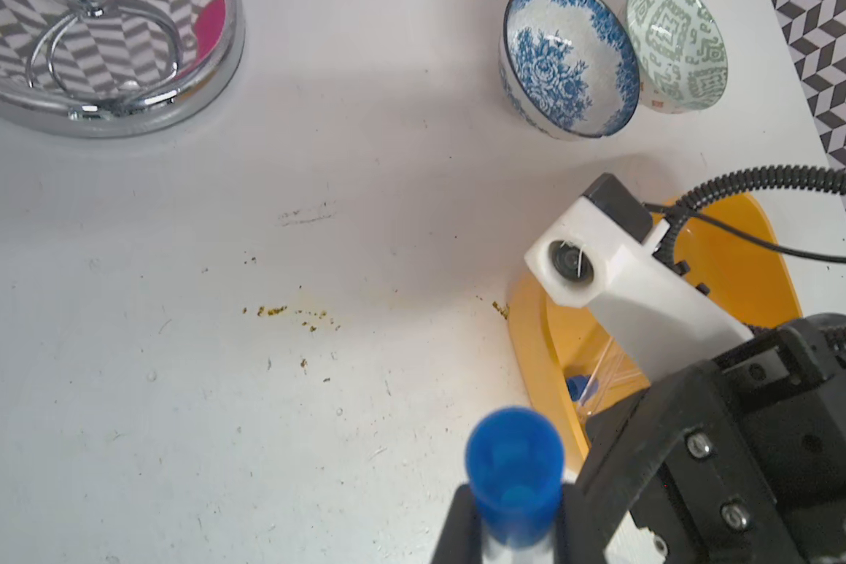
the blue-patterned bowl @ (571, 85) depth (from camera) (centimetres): 42.0
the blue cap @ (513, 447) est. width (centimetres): 1.5
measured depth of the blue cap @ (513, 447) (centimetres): 8.2
